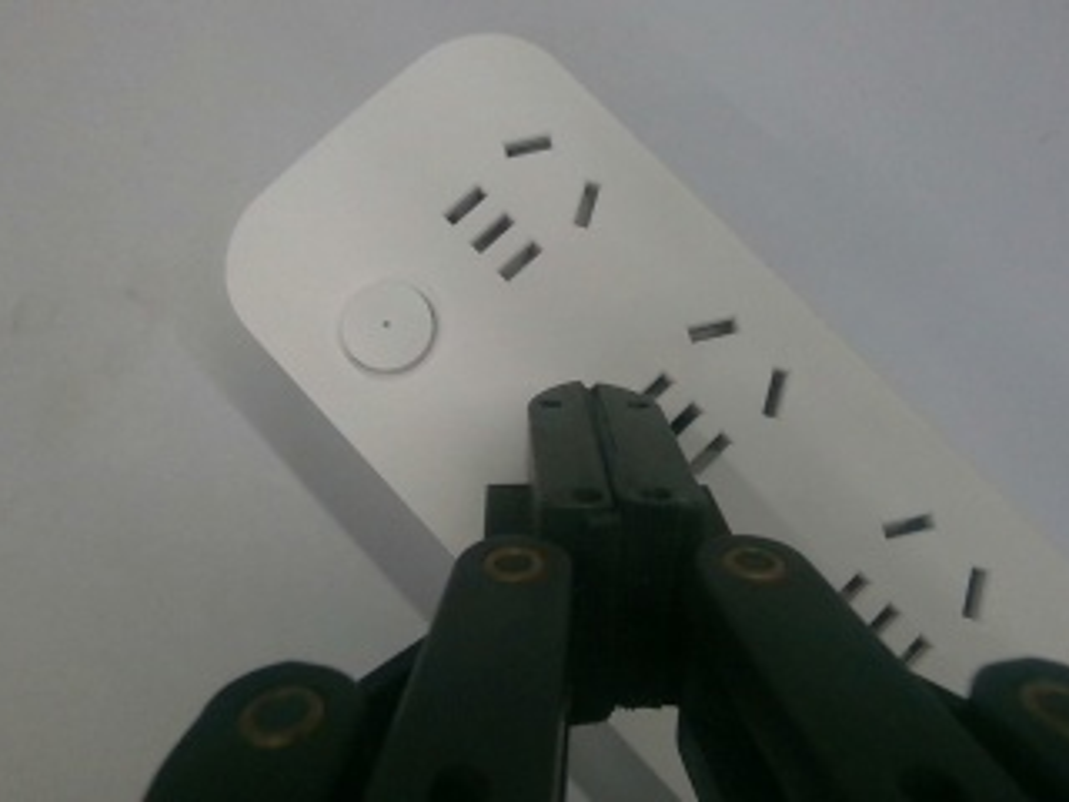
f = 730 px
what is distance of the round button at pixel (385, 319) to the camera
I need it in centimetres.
11.2 cm
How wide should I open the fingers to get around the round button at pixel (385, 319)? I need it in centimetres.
1.4 cm
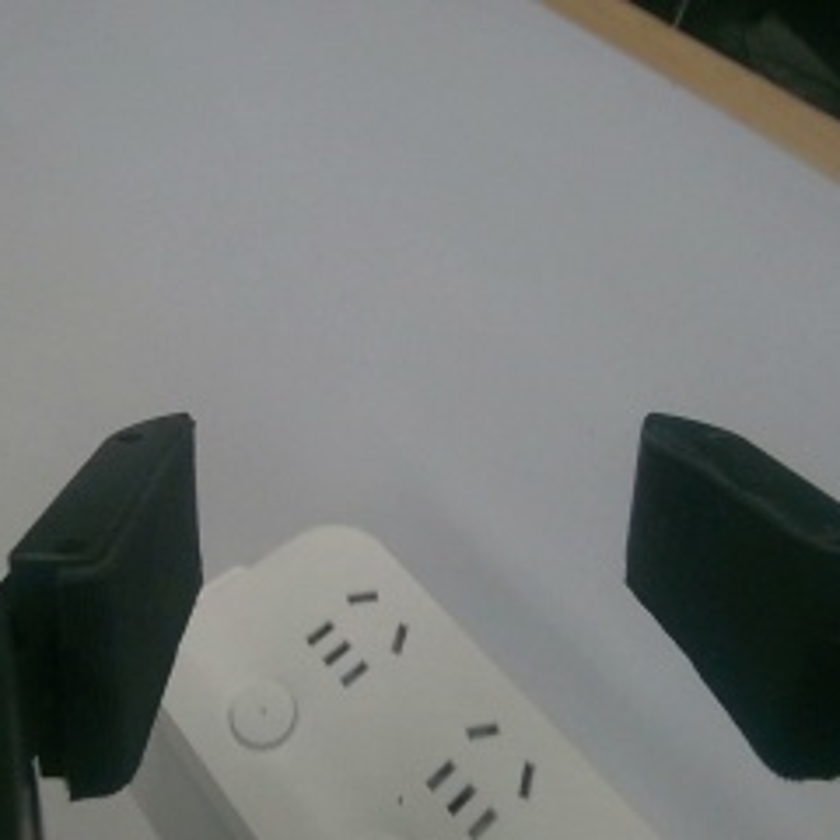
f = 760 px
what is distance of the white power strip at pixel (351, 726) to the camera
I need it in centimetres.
17.2 cm
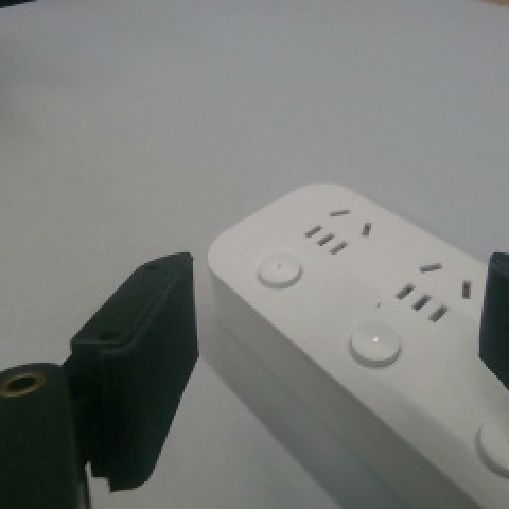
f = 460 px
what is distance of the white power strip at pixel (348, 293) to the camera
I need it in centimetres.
14.8 cm
